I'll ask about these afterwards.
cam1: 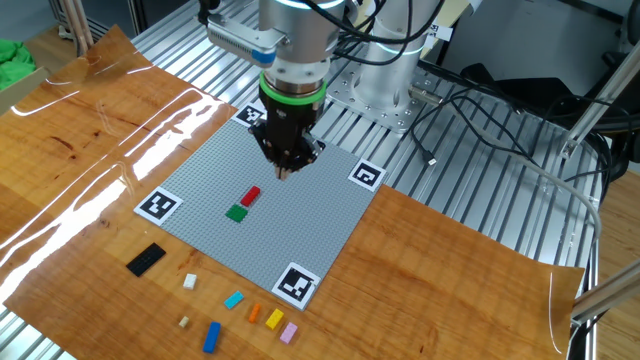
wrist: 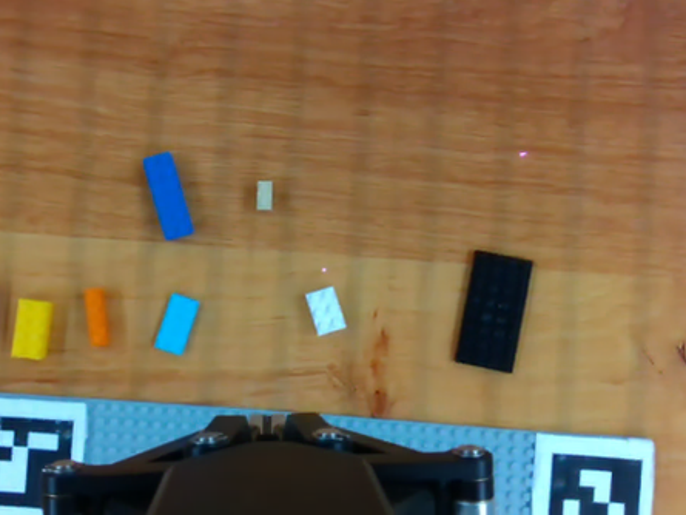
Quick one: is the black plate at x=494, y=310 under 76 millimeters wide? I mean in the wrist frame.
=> yes
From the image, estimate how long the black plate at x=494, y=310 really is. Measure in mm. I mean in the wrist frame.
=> 64
